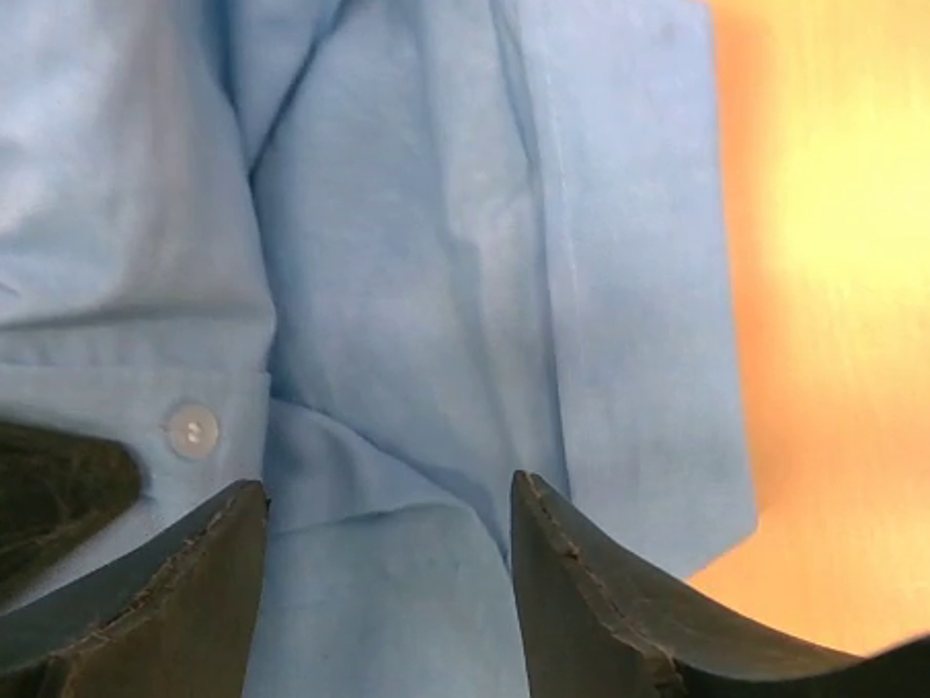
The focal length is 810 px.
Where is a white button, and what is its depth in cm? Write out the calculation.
Pixel: (194, 428)
Edge pixels: (175, 413), (213, 451)
Apparent span = √((213 − 175)² + (451 − 413)²) = 54 px
Physical span ≈ 1.1 cm
Depth = focal length × physical span / apparent span = 810 × 1.1 / 54 = 16.5 cm
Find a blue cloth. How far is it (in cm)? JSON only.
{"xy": [343, 173], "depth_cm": 20.0}
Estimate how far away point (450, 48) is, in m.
0.19
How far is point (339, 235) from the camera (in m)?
0.20
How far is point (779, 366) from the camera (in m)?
0.20
